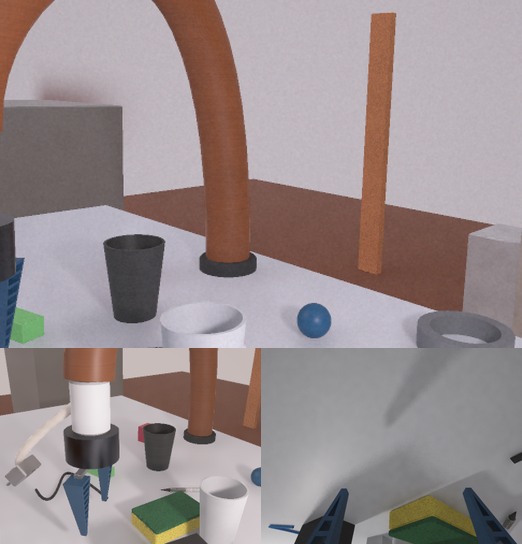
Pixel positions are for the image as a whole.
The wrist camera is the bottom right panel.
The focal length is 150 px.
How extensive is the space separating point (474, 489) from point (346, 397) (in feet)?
0.521

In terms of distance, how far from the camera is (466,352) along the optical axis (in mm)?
75

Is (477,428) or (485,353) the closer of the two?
(485,353)

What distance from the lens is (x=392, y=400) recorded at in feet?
0.308

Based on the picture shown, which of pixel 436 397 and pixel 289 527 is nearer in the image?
pixel 436 397

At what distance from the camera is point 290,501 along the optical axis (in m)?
0.198

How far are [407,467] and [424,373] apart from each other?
8.4 cm

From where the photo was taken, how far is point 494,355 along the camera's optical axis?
75 millimetres

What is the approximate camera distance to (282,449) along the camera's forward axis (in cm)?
12.8

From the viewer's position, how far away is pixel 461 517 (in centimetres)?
19.3

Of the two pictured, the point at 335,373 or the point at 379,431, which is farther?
the point at 379,431

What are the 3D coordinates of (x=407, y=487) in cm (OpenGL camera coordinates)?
(1.8, -4.7, -16.4)

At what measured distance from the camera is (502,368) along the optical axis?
7.9 cm

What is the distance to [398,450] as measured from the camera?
0.408 ft

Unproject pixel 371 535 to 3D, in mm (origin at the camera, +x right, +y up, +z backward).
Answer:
(-39, -174, -285)

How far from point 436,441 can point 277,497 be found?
0.212 meters

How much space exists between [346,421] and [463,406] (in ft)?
0.266

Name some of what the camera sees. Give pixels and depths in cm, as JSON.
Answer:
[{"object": "sponge", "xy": [431, 523], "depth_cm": 15.3}, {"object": "pen", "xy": [509, 521], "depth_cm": 19.9}]
